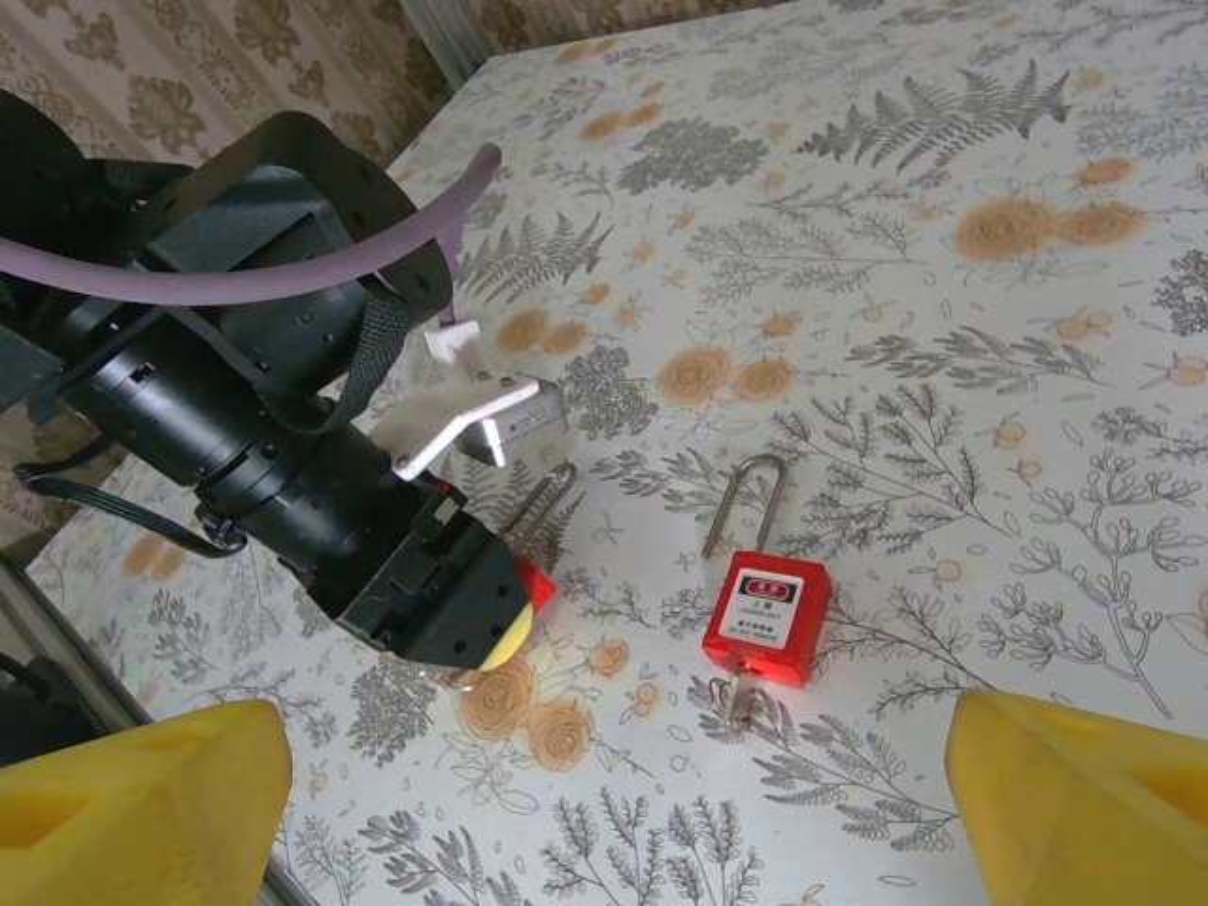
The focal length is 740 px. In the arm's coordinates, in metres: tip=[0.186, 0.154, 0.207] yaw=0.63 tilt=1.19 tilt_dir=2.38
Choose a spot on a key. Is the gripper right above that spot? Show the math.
Key: pixel (744, 708)
Where the gripper would land: below the picture
Gap right in the picture ~ -0.032 m
Gap up in the picture ~ 0.077 m
Picture right, in the arm's axes = (cos(yaw), sin(yaw)) = (cos(0.63), sin(0.63)) = (0.808, 0.589)
Picture up, in the arm's axes = (-sin(yaw), cos(yaw)) = (-0.589, 0.808)
Move = gap right * picture right + gap up * picture up = -0.032 * (0.808, 0.589) + 0.077 * (-0.589, 0.808) = (-0.071, 0.043) m
Target = tip + move = (0.186, 0.154) + (-0.071, 0.043) = (0.115, 0.197) m
Distance to move = sqrt((-0.071)**2 + 0.043**2) = 0.083 m
Lined up (within 0.02 m)? 0.083 >= 0.02, so no
